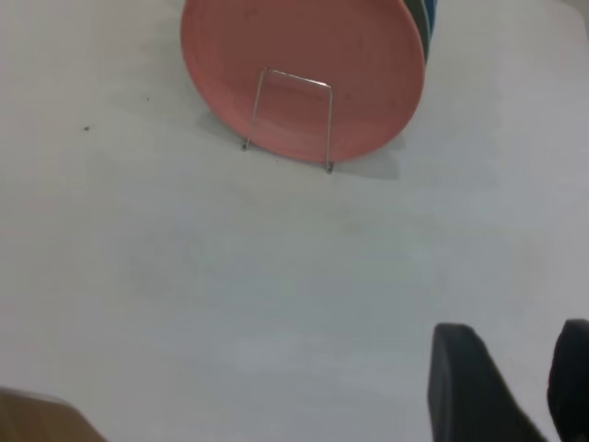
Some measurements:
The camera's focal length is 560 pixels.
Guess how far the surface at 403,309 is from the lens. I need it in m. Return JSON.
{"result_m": 0.464}
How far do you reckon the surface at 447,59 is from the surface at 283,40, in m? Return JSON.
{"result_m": 0.229}
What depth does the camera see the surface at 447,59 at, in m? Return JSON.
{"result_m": 0.624}
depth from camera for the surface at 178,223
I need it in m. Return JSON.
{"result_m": 0.488}
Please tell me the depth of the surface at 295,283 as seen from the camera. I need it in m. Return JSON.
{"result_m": 0.468}
